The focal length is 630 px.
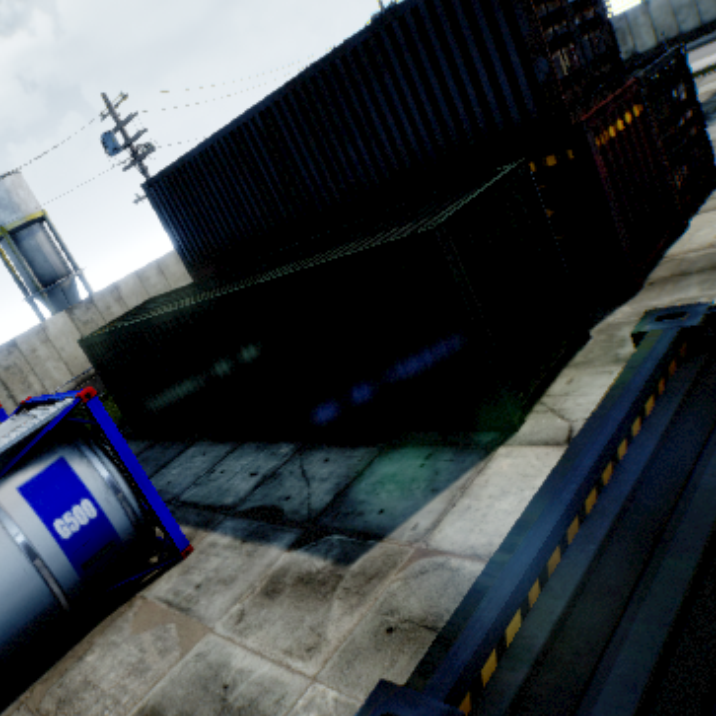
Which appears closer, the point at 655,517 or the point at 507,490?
the point at 655,517

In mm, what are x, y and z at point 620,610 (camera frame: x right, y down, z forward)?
(754, 747, 1938)

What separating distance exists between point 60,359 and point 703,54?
35.8 metres

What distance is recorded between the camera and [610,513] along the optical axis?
2297 mm

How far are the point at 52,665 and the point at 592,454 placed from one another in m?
8.66

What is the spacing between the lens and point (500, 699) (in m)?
1.78

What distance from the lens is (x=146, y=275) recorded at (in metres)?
27.5

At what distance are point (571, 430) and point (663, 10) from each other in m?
43.4

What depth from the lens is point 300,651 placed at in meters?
6.57

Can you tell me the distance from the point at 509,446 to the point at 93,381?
21.1 m

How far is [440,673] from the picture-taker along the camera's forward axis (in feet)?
5.89

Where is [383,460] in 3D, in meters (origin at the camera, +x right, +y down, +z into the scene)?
(0.33, 1.59, 9.68)

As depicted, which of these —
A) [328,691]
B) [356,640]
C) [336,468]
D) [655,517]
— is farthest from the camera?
[336,468]

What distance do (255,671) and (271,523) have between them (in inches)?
114

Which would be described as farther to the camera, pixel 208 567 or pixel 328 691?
pixel 208 567

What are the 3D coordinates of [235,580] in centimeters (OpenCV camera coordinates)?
(-169, 304, 830)

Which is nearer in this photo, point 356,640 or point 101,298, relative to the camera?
point 356,640

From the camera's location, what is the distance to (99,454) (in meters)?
8.73

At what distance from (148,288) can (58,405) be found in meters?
19.7

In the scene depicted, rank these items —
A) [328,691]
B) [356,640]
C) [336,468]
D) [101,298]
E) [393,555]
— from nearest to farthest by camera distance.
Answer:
1. [328,691]
2. [356,640]
3. [393,555]
4. [336,468]
5. [101,298]

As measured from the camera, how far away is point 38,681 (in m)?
7.99

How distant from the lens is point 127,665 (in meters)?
7.53

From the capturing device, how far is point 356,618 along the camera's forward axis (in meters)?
6.72
